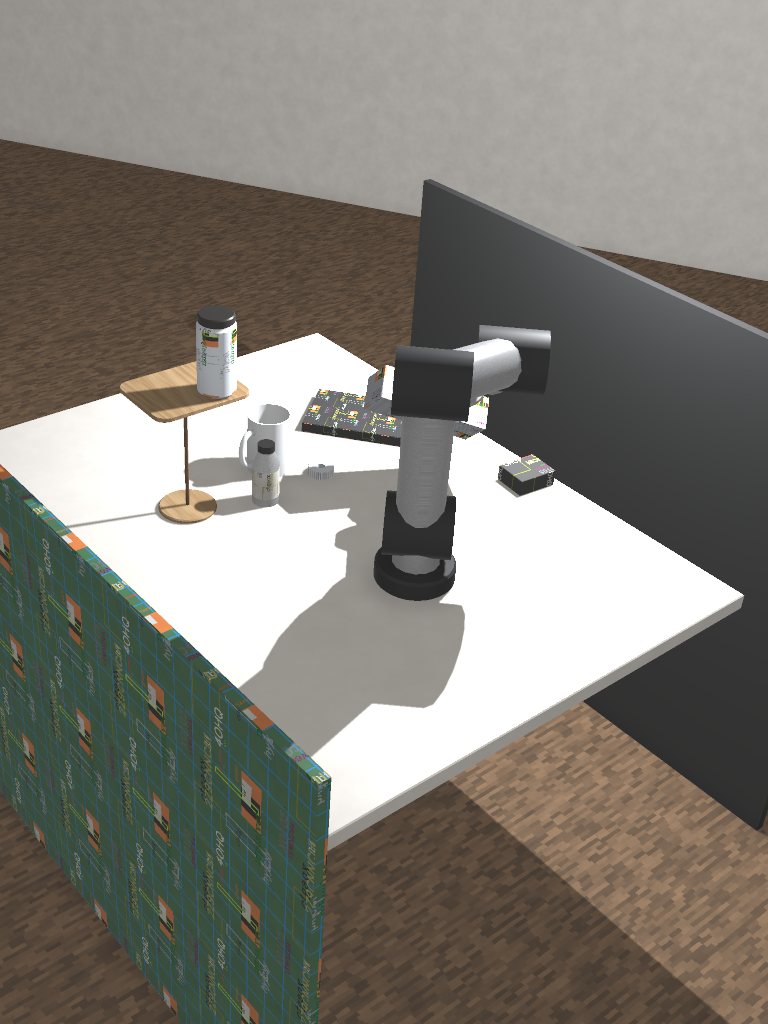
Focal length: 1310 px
Could you check if the book at (x=350, y=419) is closer to the camera than 4ft? Return a boolean. -> false
I'd like the distance from the camera to the gear at (x=320, y=469). -> 7.8ft
Compute the depth of the jar at (x=216, y=352) in camera coordinates. -> 6.8ft
Depth to the point at (x=504, y=405), please. -> 9.6ft
Quick one: depth of the mug at (x=267, y=428)? -> 7.6ft
How far does the point at (x=88, y=369) lie from the point of view of this shot? -> 13.8ft
